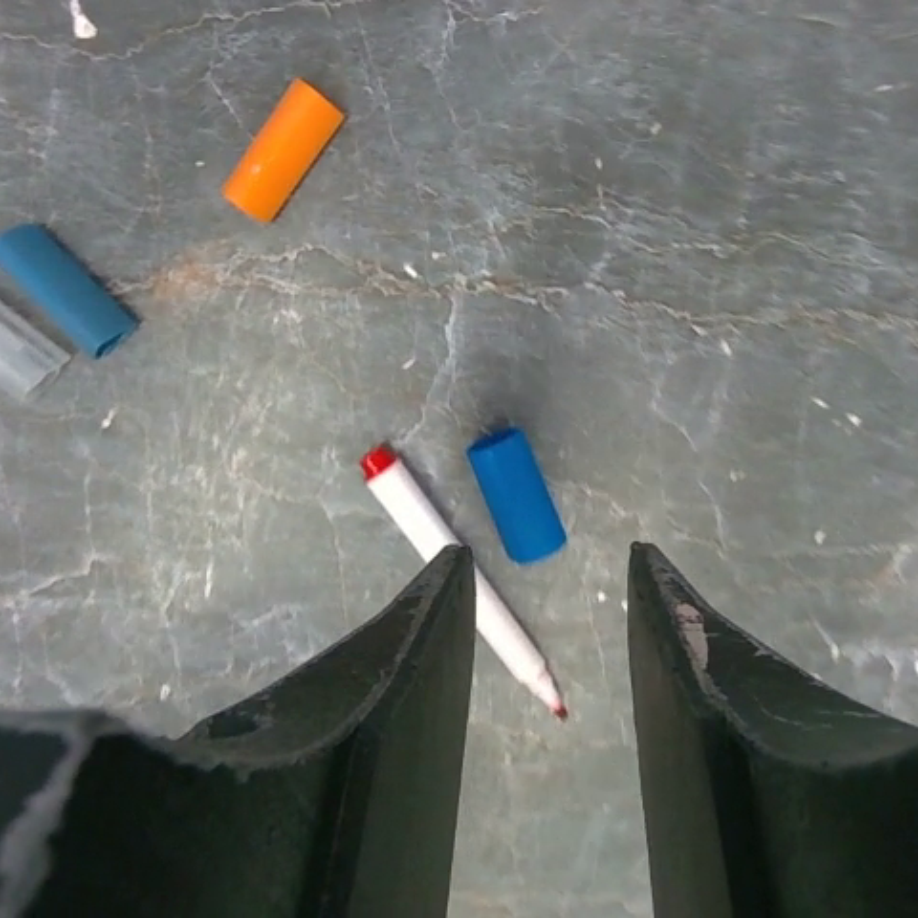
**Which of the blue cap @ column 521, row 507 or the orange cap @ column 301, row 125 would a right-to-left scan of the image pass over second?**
the orange cap

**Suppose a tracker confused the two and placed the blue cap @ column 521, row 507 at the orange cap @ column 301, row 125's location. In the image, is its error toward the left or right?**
left

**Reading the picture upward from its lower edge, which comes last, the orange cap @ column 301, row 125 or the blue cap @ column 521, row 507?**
the orange cap

